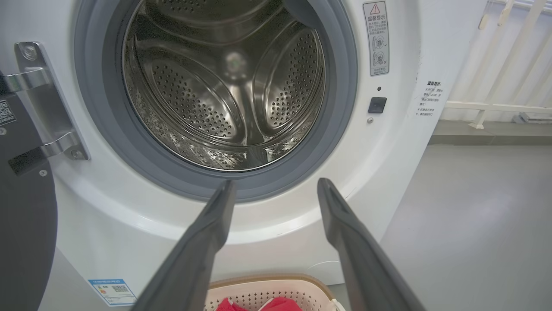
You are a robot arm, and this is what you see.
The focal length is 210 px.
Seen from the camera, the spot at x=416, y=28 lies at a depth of 24.4 centimetres.
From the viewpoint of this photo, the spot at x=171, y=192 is 35.7 centimetres away.
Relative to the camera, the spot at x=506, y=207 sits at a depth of 92.9 centimetres.
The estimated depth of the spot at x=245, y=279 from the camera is 45.3 centimetres.
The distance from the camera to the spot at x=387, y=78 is 28.8 centimetres.
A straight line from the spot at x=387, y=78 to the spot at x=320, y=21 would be 12.1 centimetres long.
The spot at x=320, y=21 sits 25.3 centimetres from the camera.
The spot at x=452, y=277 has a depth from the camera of 62.0 centimetres.
